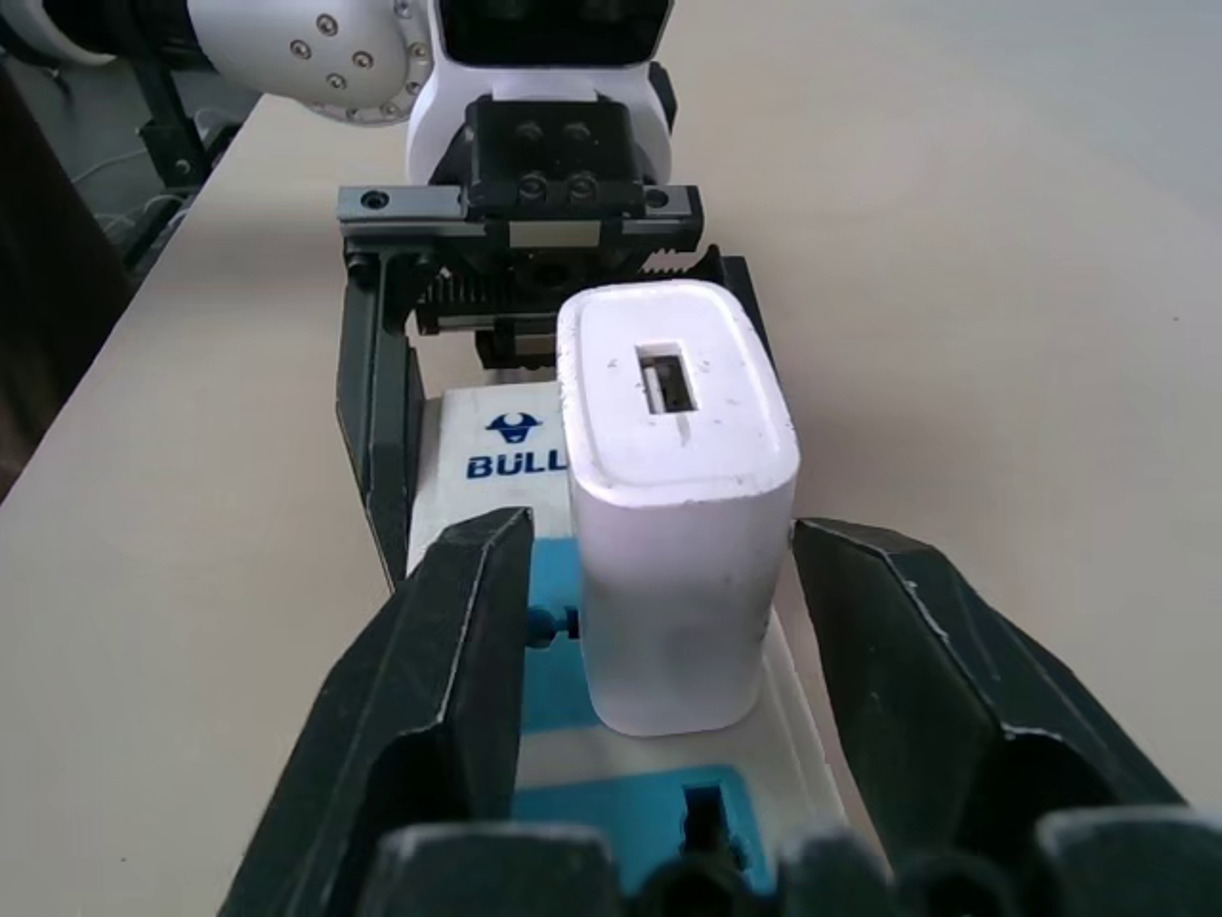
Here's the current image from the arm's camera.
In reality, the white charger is 1 inch wide.
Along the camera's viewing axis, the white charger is 3 inches out.
